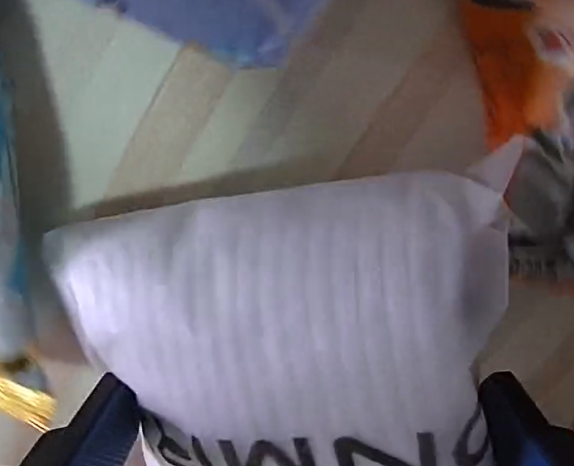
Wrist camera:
Let me know the depth of the spot at column 193, row 292. Report lengths in centimetres. Reply in plain English. -> 9.5 cm or so.
Let me know the depth of the spot at column 117, row 438. Report lengths in centimetres. Reply in plain English. -> 9.7 cm or so.
Let me know the depth of the spot at column 132, row 173. Report lengths in centimetres. Reply in plain English. -> 10.7 cm or so.
Let me know the depth of the spot at column 103, row 54. Report lengths in centimetres. Reply in plain English. -> 9.5 cm or so.
Let me know the depth of the spot at column 267, row 102. Report lengths in centimetres. Reply in plain English. -> 10.1 cm or so.
Let me know the depth of the spot at column 52, row 265. Report lengths in centimetres. Reply in plain English. -> 10.8 cm or so.
What depth would a depth sensor at the camera report for the spot at column 281, row 447, in centimetres? Reply in plain English. -> Depth: 9.4 cm.
